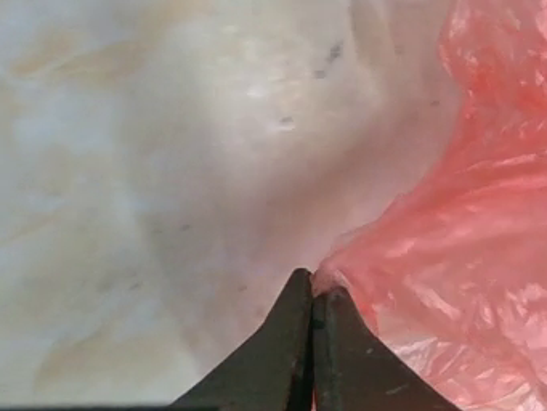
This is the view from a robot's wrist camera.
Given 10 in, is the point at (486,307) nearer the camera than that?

Yep.

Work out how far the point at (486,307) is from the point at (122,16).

Close to 4.3 in.

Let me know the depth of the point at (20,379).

I'd estimate 6.4 in.

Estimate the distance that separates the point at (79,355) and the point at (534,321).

Close to 4.3 in.

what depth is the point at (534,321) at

Close to 6.5 in.

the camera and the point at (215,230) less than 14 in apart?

Yep.

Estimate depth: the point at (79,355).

6.6 in from the camera.

